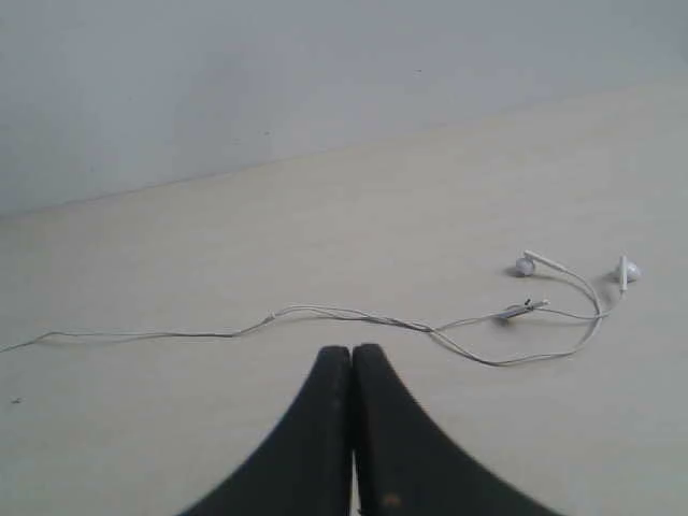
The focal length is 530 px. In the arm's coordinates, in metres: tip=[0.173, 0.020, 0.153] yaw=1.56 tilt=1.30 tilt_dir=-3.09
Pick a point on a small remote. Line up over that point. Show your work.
Small remote: at (520, 312)
Spot straight below the gripper: below the picture
Error right in the picture ≈ 0.095 m
Error up in the picture ≈ 0.201 m
Picture right, in the arm's axes = (cos(yaw), sin(yaw)) = (cos(1.56), sin(1.56)) = (0.011, 1.000)
Picture up, in the arm's axes = (-sin(yaw), cos(yaw)) = (-1.000, 0.011)
Move = error right * picture right + error up * picture up = 0.095 * (0.011, 1.000) + 0.201 * (-1.000, 0.011) = (-0.200, 0.097) m
Goal = tip + move = (0.173, 0.020) + (-0.200, 0.097) = (-0.027, 0.117) m
Length of the move = sqrt((-0.200)^2 + 0.097^2) = 0.222 m
Lined up already (within 0.02 m)? 0.222 >= 0.02, so no
